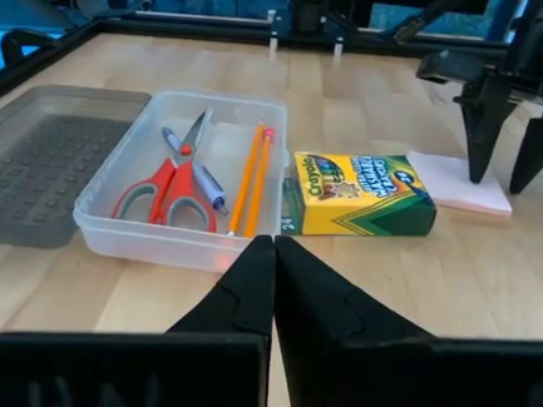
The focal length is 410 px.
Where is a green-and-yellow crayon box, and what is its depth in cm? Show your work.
Pixel: (350, 194)
Edges: (284, 194), (428, 194)
Apparent size = 428 − 284 = 144 px
Physical size ≈ 10.9 cm
Distance = focal length × physical size ÷ apparent size = 410 × 10.9 ÷ 144 = 31.0 cm
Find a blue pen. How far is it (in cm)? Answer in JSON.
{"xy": [208, 183], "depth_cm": 32.0}
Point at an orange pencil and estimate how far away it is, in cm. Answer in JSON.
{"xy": [252, 217], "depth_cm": 29.9}
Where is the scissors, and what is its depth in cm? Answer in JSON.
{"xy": [169, 185], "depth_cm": 32.3}
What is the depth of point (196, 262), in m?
0.256
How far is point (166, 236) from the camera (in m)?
0.245
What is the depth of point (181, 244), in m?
0.247
